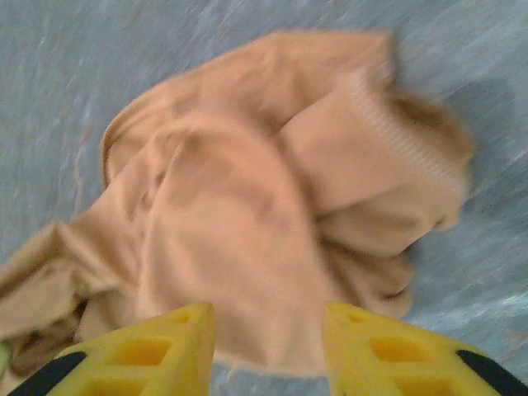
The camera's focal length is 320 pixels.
To aim at the cloth at pixel (274, 177), where should the TCP go, across and up or down? Reply in plain English.
Adjust 0.003 m to the right and 0.011 m up.
I want to know how far the cloth at pixel (274, 177) is from the camera. Reply in plain English.
0.159 m or so.
